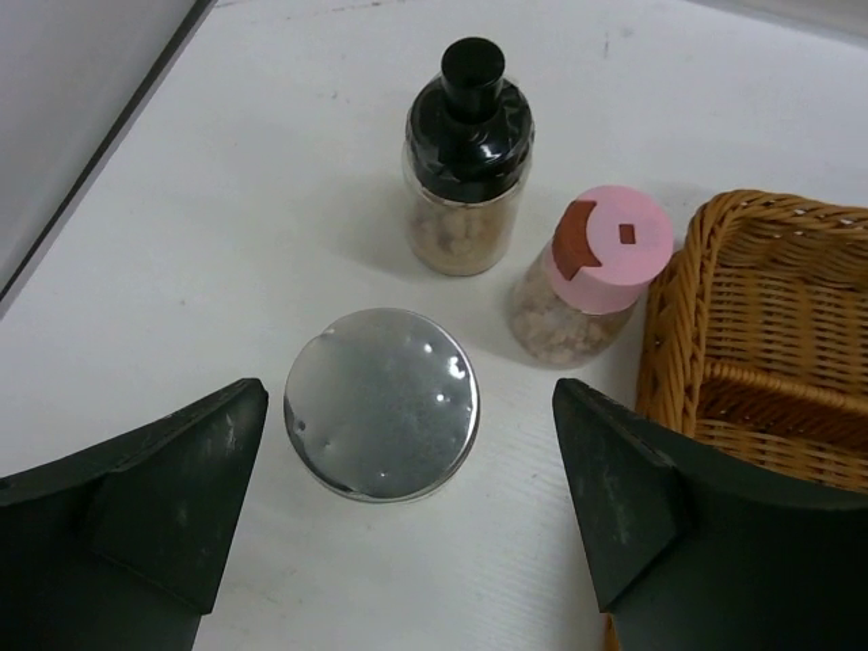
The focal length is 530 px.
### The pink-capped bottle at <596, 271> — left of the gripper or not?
no

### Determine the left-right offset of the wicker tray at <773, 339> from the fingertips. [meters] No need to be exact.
right 0.21 m

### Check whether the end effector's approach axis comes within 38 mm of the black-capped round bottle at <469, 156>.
yes

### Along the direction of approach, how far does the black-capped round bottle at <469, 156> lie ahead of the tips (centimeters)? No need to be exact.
roughly 12 cm

